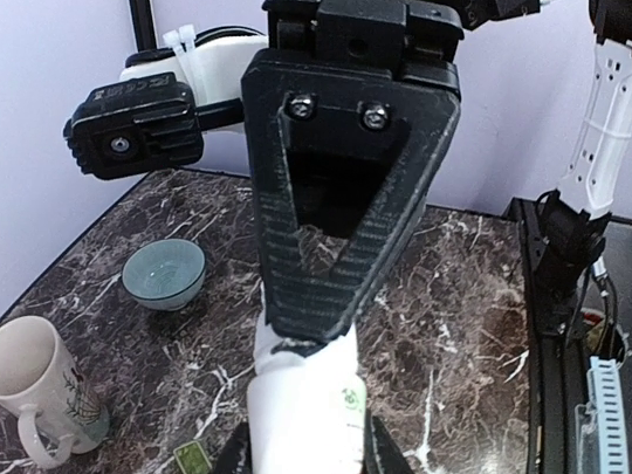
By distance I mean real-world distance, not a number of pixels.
Q: I'm wondering how far the spot at pixel (111, 466) is from the spot at pixel (86, 247). Reply in plain English.
A: The estimated distance from the spot at pixel (111, 466) to the spot at pixel (86, 247) is 39 centimeters.
Q: depth of the spot at pixel (27, 365)
Reply in plain English.
A: Along the camera's viewing axis, the spot at pixel (27, 365) is 32 centimeters out.
Q: Estimate the distance from the camera to the spot at pixel (574, 104). Reply in plain English.
A: The distance from the camera to the spot at pixel (574, 104) is 54 centimeters.
Q: the spot at pixel (111, 466) or the spot at pixel (402, 332) nearer to camera
Reply in plain English.
A: When the spot at pixel (111, 466) and the spot at pixel (402, 332) are compared by distance to the camera, the closer is the spot at pixel (111, 466).
Q: What's the distance from my viewpoint to the spot at pixel (12, 334)? Reply in plain English.
A: The spot at pixel (12, 334) is at a depth of 30 centimeters.
Q: camera to the spot at pixel (86, 247) longer than camera to the spot at pixel (329, 130)? Write 1 for yes and 0 for no.
A: 1
Q: So how far is the spot at pixel (12, 334) from the spot at pixel (402, 332)? Reply in plain English.
A: The distance from the spot at pixel (12, 334) to the spot at pixel (402, 332) is 43 centimeters.
Q: If you stretched a string from the spot at pixel (27, 365) straight to the spot at pixel (574, 104), how long would it be? Reply in plain English.
A: distance from the spot at pixel (27, 365) to the spot at pixel (574, 104) is roughly 82 centimeters
